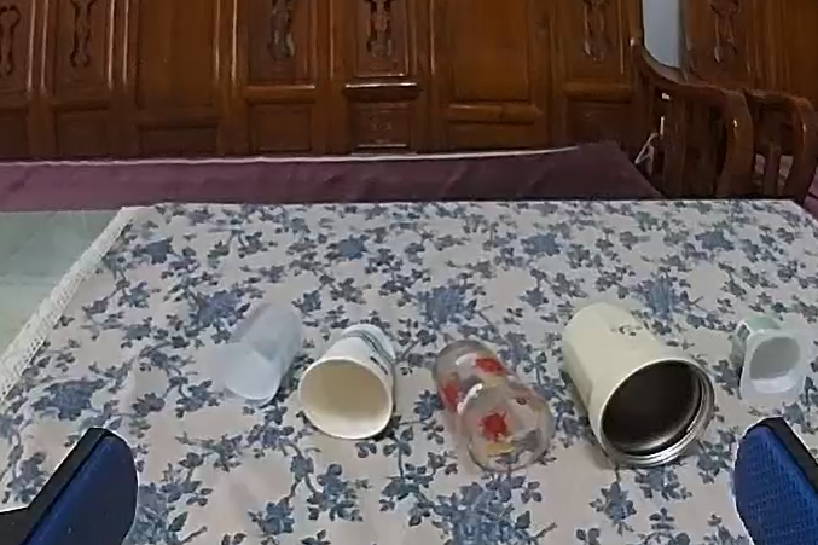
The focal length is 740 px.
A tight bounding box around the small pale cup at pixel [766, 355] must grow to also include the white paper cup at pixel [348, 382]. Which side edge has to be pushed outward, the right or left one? left
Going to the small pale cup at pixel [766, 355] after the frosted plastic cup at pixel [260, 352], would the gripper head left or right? right
